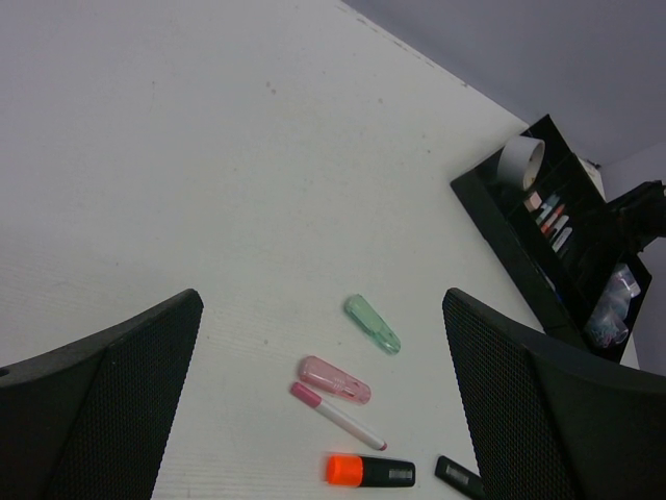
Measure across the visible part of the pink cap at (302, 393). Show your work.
Physical span ≈ 3.3 cm
Endpoints: (291, 386), (318, 403)
Apparent span = √((318 - 291)² + (403 - 386)²) = 32 px
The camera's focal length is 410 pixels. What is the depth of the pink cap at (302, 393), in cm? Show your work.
Depth = focal length · physical span / apparent span = 410 · 3.3 / 32 = 42.3 cm
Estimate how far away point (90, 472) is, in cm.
8.8
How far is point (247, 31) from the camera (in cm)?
51.6
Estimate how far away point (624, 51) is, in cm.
69.4
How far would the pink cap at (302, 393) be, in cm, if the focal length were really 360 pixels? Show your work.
Depth = focal length · physical span / apparent span = 360 · 3.3 / 32 = 37.1 cm
